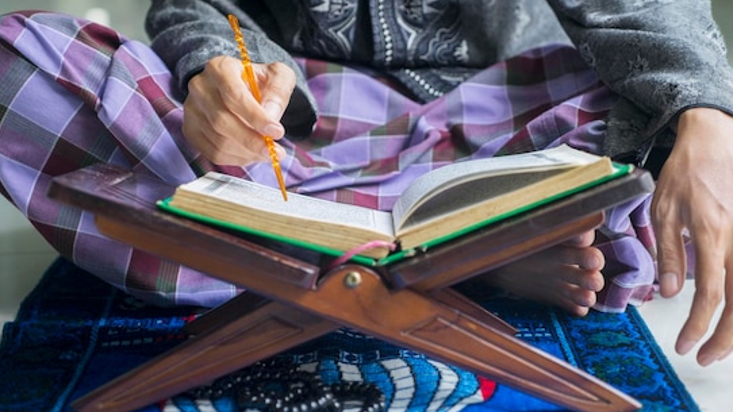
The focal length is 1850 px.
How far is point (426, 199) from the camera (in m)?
1.298
